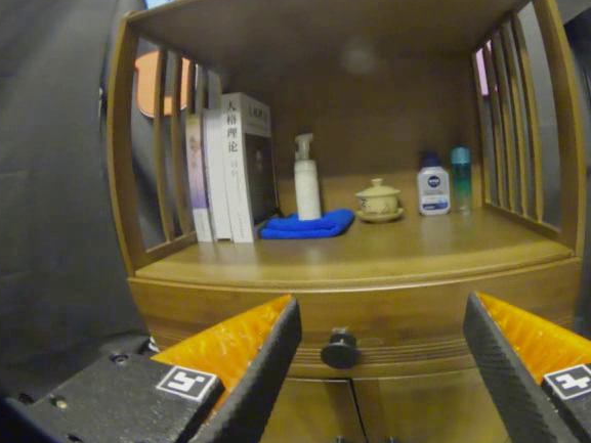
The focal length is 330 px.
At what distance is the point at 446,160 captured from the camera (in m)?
0.59

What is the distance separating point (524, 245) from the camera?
1.075 feet

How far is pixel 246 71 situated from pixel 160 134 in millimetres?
293

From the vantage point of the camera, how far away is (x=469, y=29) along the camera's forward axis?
1.287 ft

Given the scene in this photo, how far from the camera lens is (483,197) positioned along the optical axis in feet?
1.85

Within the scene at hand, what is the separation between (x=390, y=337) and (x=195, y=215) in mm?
388

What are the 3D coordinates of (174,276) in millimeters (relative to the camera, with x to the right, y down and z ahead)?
(-157, 84, 395)

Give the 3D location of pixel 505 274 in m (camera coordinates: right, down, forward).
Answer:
(0.205, 0.071, 0.282)

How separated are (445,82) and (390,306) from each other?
52.2 cm

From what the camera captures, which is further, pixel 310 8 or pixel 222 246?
pixel 222 246

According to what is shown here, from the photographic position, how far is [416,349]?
0.32 metres

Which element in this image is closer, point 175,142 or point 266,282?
point 266,282

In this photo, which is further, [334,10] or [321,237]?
[321,237]

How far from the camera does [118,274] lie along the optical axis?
112.0 cm

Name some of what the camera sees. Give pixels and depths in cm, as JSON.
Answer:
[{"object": "small lidded teacup", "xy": [380, 201], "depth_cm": 56.5}, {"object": "blue cloth", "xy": [306, 225], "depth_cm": 53.6}, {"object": "wooden cabinet", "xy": [359, 308], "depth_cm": 32.3}, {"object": "dark round knob", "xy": [339, 349], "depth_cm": 28.8}, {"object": "countertop", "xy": [378, 249], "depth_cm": 43.2}, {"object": "white pump bottle", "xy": [306, 177], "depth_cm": 61.9}]

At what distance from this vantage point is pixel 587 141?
632 mm

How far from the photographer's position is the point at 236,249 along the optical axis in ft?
1.66

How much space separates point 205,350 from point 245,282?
25.9 cm
